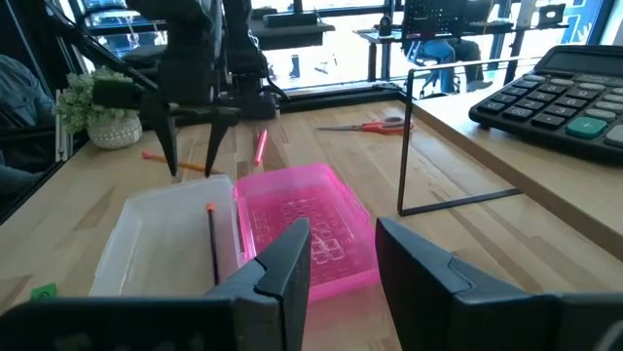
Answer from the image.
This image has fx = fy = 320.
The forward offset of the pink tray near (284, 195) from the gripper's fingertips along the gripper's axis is 31.5 cm.
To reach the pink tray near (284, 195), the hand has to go left.
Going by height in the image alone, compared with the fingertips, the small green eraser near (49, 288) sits lower.
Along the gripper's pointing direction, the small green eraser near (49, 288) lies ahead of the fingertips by 16.5 cm.
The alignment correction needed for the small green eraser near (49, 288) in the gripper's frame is 28.8 cm to the left and 16.5 cm down.
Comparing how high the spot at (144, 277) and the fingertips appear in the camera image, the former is lower.
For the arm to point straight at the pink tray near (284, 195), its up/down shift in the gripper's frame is 12.6 cm down.
